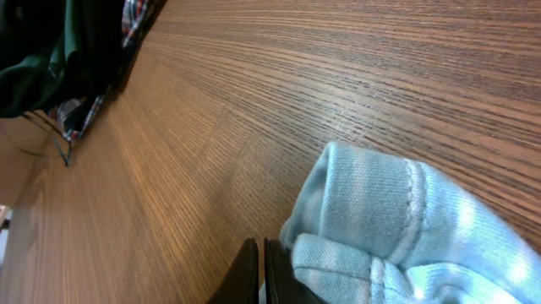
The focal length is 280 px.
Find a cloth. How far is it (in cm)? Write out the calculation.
Location: (395, 240)
Edge pixels: (286, 222), (504, 222)
Size in the image = 504 − 286 = 218 px
Real size ≈ 6.8 cm
Distance = focal length × real size ÷ size in the image = 280 × 6.8 ÷ 218 = 8.7 cm
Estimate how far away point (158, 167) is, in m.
0.22
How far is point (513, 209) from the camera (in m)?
0.07
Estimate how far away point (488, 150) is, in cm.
8.1
